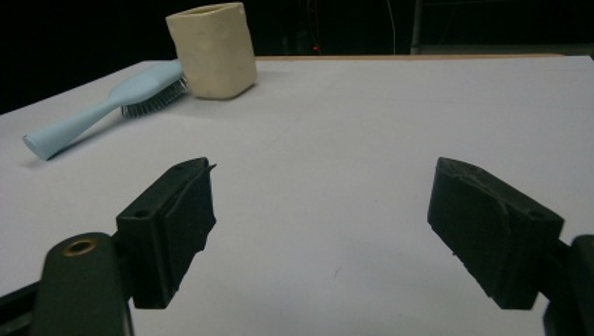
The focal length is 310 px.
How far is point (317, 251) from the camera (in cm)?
17.8
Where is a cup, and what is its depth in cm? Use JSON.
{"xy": [209, 31], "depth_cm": 35.6}
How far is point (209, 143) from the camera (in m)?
0.311
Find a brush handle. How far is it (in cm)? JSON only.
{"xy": [52, 137], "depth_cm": 32.7}
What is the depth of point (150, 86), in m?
0.395
